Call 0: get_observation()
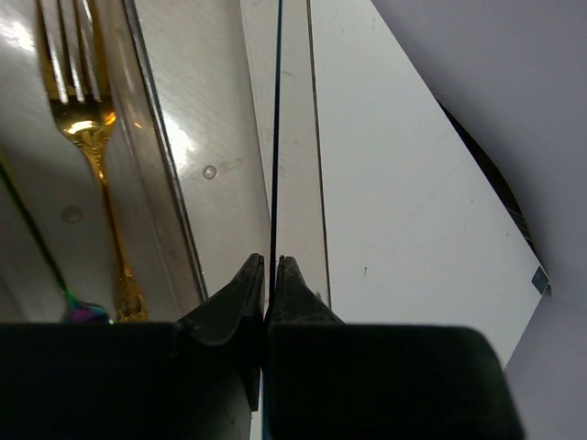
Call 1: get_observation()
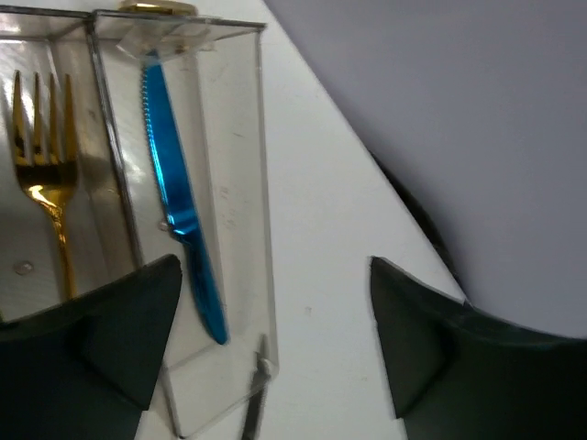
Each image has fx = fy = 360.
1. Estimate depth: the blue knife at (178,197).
23.2 centimetres.
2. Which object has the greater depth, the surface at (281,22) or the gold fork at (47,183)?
The surface at (281,22).
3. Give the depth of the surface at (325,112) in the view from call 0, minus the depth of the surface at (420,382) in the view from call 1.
16.8 centimetres.
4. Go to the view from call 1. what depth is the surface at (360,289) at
42.7 centimetres.
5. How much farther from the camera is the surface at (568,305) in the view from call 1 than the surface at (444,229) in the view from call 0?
8.2 centimetres.
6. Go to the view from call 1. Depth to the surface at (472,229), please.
43.5 centimetres.
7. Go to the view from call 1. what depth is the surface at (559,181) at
26.6 centimetres.
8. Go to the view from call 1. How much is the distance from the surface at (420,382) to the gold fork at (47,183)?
18.3 centimetres.
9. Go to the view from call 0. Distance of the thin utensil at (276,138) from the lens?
24.0 centimetres.
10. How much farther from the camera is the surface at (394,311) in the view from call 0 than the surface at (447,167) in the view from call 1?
6.7 centimetres.
